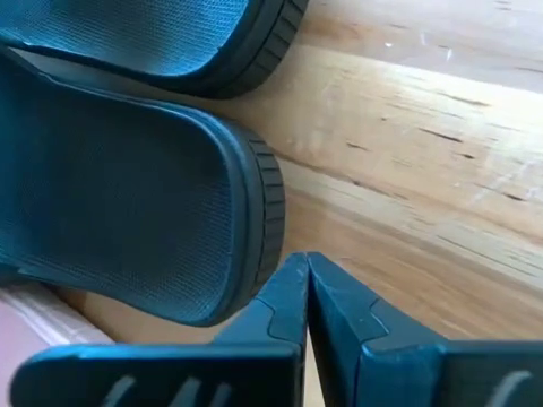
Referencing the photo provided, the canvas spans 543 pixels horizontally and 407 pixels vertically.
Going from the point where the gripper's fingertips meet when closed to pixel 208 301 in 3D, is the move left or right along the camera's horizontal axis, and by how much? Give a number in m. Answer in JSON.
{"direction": "left", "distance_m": 0.035}

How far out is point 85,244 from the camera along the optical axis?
0.17m

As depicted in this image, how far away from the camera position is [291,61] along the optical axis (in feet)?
0.49

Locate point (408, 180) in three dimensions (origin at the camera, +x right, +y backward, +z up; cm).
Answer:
(5.0, -13.2, 0.8)

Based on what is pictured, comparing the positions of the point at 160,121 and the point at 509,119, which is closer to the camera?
the point at 509,119

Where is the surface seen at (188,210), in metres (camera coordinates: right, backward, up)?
(-0.032, -0.144, -0.003)

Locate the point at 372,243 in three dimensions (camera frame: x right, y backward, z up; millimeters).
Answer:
(38, -137, -15)

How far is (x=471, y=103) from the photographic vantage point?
0.12m

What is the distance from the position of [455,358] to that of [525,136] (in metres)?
0.11

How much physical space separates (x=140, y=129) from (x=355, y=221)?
0.311ft

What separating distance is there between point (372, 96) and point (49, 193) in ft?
0.50

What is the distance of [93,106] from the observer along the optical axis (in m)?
0.16

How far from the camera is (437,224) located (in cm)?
12.8

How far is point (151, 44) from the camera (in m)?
0.14

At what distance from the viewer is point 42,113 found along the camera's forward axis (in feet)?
0.57

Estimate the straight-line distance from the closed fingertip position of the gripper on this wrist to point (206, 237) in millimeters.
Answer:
48

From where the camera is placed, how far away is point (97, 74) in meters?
0.17

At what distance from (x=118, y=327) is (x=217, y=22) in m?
0.16

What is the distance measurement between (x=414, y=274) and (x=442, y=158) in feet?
0.14

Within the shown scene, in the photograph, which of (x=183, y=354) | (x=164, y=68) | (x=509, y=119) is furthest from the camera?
(x=164, y=68)

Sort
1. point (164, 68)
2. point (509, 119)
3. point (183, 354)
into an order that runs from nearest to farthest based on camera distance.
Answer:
point (183, 354), point (509, 119), point (164, 68)

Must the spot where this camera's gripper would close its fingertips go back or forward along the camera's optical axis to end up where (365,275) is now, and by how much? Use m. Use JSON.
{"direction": "forward", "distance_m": 0.029}

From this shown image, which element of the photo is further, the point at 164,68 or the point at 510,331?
the point at 164,68

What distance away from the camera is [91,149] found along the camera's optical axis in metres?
0.16

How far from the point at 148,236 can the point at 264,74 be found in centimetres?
8.0

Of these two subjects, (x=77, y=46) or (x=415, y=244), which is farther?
(x=77, y=46)

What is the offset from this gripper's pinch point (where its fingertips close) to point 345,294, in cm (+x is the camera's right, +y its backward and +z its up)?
(0.4, 3.3, 0.0)
